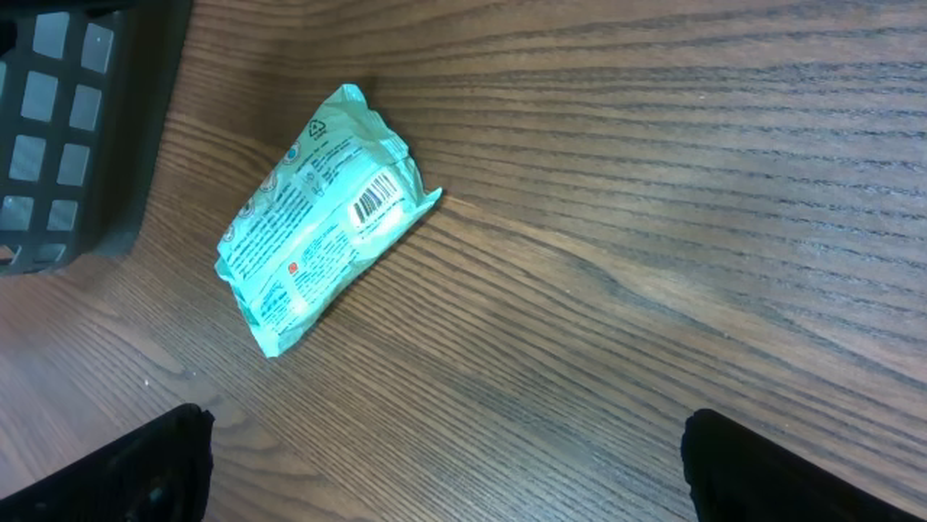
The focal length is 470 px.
Query: To open up space between the gripper and the barcode label at (381, 193), which way should the gripper move sideways?
Result: right
Query: right or left: which way should the green packet at (339, 200) be moved, in this photo, to come into line with the gripper?
Result: right
Query: Would the gripper's fingertips pass the barcode label at (381, 193) on a forward move of 19 centimeters? True or false?
Result: true
